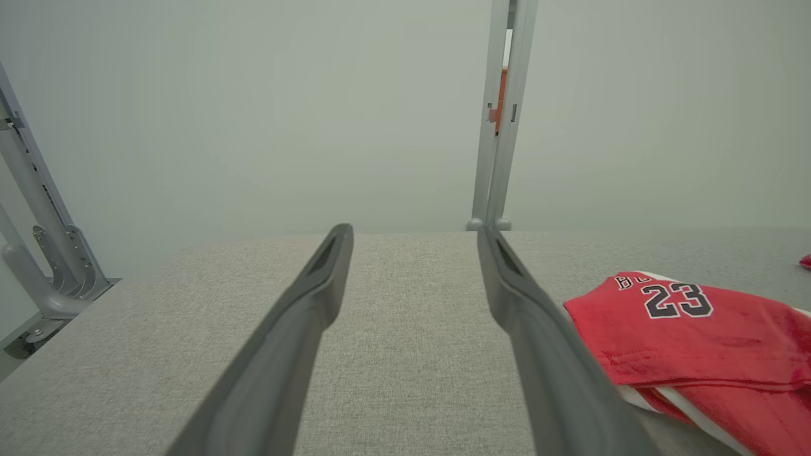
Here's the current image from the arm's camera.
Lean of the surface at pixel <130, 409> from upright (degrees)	90 deg
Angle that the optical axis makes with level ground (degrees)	29 deg
